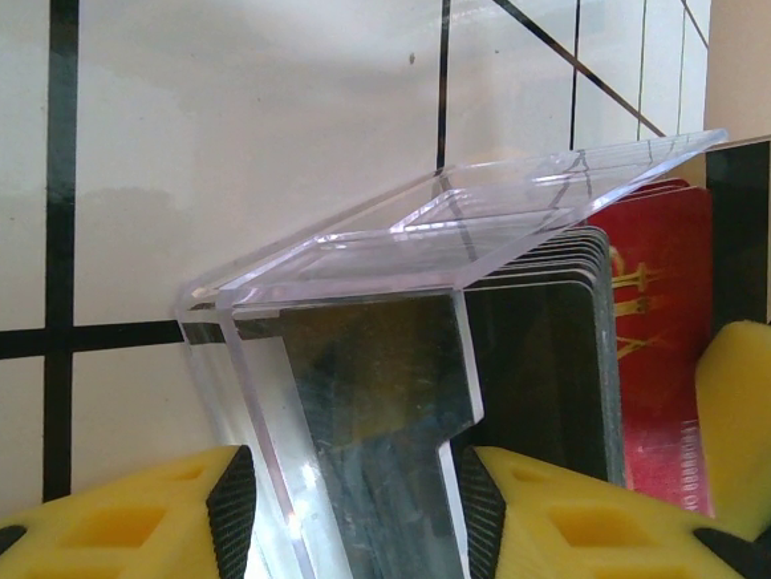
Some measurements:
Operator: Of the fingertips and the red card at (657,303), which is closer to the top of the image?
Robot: The red card at (657,303).
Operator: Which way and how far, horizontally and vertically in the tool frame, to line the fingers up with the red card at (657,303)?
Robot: Right 6.2 cm, then up 2.0 cm.
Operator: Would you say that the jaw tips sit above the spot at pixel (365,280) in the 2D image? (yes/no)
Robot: No.
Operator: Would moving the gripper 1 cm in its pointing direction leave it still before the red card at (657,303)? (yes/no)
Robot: Yes.
